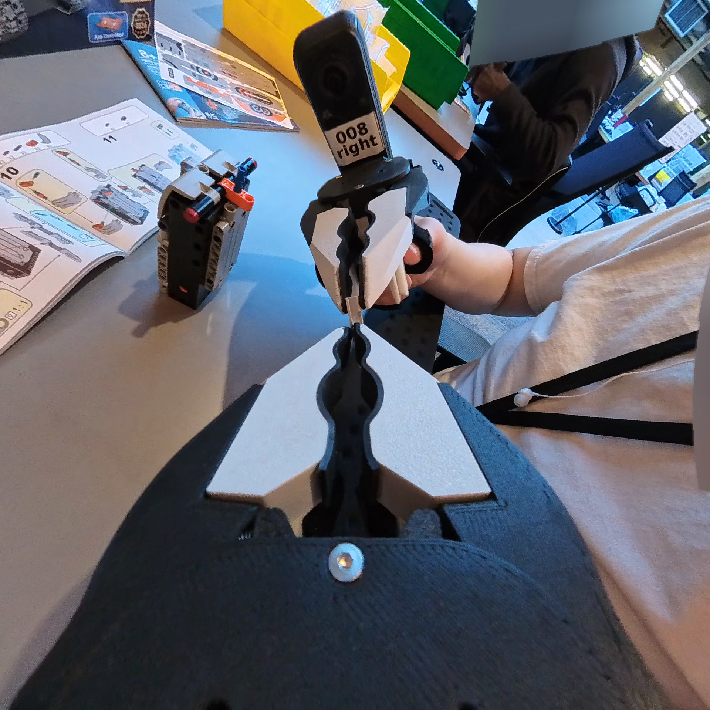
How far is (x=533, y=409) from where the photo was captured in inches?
11.73

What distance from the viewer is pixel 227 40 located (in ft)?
1.558

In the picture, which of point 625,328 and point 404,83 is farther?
point 404,83

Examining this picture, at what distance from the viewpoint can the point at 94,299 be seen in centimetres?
22.7

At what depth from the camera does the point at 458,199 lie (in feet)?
3.884

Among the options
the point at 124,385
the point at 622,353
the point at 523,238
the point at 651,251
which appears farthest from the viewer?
the point at 523,238

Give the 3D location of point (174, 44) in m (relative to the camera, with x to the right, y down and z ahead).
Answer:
(-0.243, -0.419, 0.401)

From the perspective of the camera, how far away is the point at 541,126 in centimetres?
87.0

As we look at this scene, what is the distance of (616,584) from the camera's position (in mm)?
202

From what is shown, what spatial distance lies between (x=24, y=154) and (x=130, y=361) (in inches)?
7.62

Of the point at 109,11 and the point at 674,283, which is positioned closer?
the point at 674,283

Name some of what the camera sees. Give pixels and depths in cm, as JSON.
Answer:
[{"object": "open instruction booklet", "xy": [57, 184], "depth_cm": 24.2}]

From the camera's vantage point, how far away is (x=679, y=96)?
388.8 cm

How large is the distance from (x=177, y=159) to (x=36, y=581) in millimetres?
370

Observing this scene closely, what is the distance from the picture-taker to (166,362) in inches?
9.17

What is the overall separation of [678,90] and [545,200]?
5382 millimetres

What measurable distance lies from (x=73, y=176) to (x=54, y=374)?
0.177 meters

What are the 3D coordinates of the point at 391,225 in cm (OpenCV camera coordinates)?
(2.1, -7.4, 16.9)
